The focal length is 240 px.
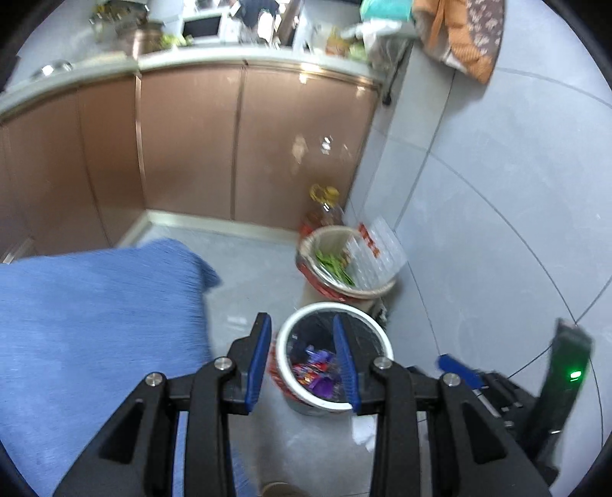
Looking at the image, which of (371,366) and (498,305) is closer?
(371,366)

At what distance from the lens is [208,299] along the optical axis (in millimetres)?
787

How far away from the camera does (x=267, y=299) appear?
841mm

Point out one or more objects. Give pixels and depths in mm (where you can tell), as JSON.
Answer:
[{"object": "yellow-capped oil bottle", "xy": [325, 202], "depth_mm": 794}, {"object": "black liner", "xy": [377, 337], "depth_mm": 499}, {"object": "blue-clothed table", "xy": [95, 325]}, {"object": "tan bin", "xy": [344, 263], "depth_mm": 725}]

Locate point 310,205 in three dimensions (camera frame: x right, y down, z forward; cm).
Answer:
(3.0, -20.9, 92.6)

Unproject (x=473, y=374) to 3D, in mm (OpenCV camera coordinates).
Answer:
(165, 113, 163)

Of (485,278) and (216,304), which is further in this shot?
(216,304)

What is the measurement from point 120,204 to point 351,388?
1023mm

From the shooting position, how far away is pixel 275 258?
100.2 centimetres

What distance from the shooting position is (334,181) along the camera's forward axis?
2.796 feet

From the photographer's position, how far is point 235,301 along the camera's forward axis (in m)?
0.811

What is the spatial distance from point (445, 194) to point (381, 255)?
251mm

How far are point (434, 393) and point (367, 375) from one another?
0.026 meters

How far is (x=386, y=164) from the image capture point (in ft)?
2.029

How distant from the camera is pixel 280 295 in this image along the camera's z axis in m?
0.869

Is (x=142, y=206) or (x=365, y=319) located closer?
(x=365, y=319)

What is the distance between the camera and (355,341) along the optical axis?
0.306ft

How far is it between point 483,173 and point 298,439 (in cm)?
78.4
